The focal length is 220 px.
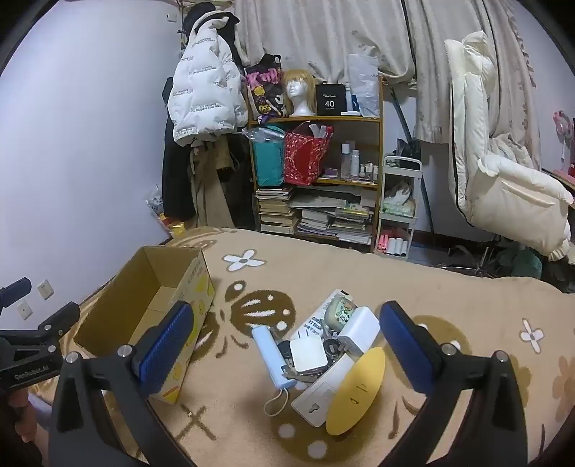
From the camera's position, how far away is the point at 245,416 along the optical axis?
0.22 metres

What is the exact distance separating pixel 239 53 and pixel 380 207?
1.23 m

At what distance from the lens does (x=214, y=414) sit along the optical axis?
0.22 metres

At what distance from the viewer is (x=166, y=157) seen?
3.487 feet

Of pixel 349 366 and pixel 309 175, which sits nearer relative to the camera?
pixel 349 366

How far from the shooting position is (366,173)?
110.2 centimetres

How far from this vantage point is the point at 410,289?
414mm

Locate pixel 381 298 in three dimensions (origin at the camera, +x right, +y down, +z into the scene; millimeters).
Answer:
(187, 120, 403)

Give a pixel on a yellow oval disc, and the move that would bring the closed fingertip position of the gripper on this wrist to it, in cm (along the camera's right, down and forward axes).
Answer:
[356, 392], offset (9.1, 17.0, 10.5)

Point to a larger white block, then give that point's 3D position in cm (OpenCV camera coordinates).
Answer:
(361, 332), at (11.3, 14.3, 30.2)

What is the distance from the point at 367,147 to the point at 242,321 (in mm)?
1160

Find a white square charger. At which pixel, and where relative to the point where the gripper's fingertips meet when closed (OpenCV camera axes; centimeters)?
(309, 350), offset (3.1, 12.6, 16.0)

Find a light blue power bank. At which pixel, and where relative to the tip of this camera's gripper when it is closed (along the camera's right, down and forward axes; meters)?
(270, 359), offset (-0.026, 0.140, 0.158)

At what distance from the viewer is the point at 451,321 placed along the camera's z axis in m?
0.32

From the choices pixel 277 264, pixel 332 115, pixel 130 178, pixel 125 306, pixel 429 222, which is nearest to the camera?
pixel 125 306

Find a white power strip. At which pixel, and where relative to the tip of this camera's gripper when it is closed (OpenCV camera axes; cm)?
(320, 395), offset (4.2, 16.9, 10.5)

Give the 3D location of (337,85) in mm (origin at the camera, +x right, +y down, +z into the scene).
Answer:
(247, -759, 892)

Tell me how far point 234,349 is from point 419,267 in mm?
460

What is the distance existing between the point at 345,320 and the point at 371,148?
1.11 m

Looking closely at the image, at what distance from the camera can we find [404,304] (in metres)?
0.38

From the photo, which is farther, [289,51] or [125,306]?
[289,51]

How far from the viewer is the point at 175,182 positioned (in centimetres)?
110.9
